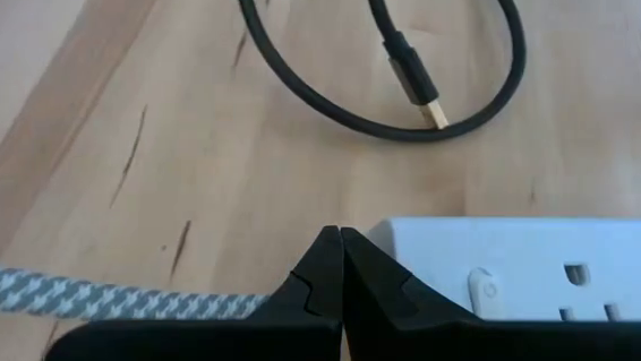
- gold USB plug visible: yes
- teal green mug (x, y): not visible
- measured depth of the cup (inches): cup not visible
